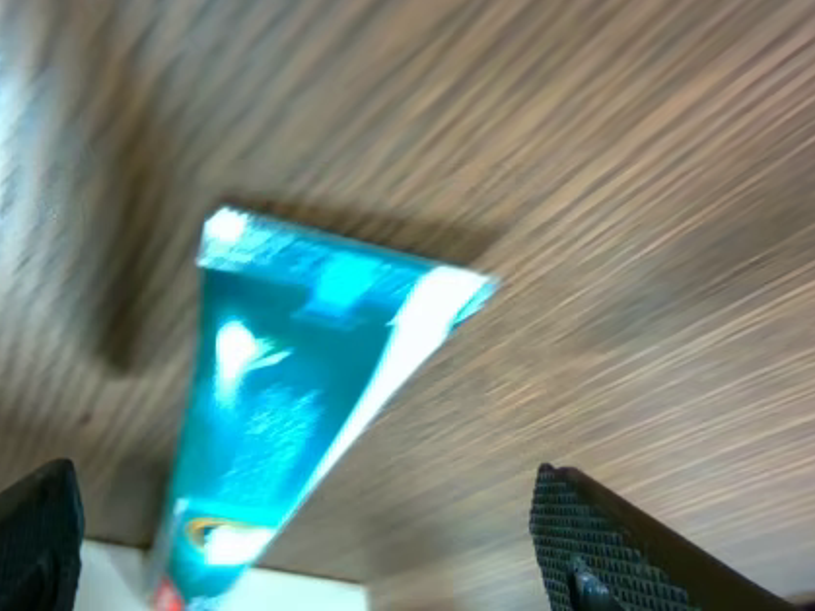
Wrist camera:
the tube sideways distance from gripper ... Right: 0.002 metres.
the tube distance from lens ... 0.076 metres.
